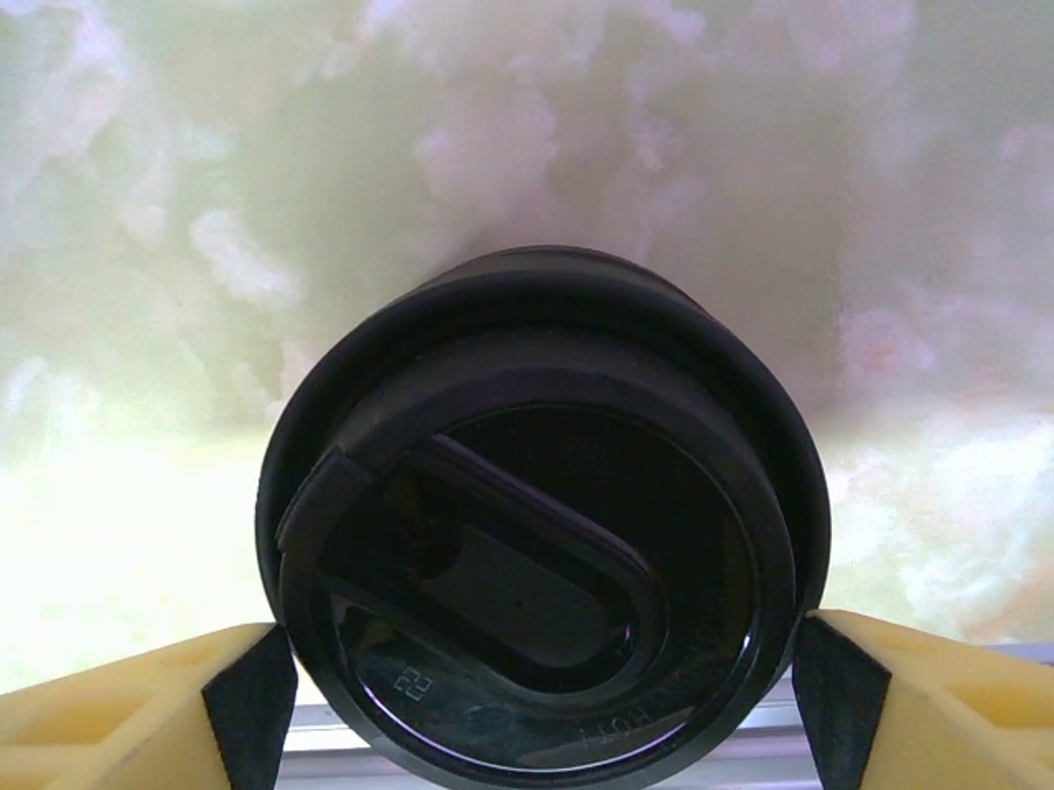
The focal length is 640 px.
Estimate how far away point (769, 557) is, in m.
0.085
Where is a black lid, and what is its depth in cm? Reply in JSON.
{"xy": [544, 534], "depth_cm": 8.3}
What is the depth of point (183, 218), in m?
0.135
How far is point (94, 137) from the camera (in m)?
0.131
